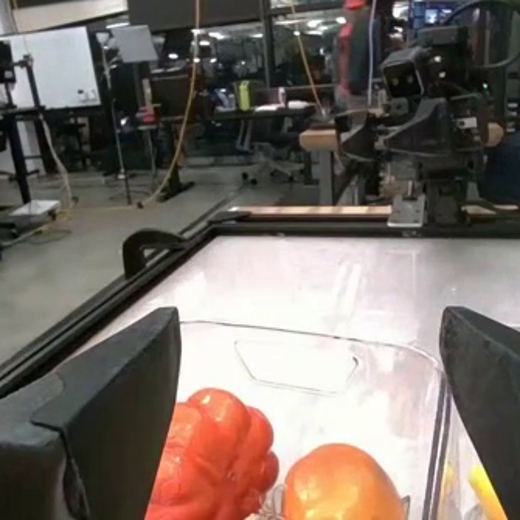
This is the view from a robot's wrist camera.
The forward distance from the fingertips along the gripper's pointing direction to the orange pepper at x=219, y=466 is 9.5 centimetres.
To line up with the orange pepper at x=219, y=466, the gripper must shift left.
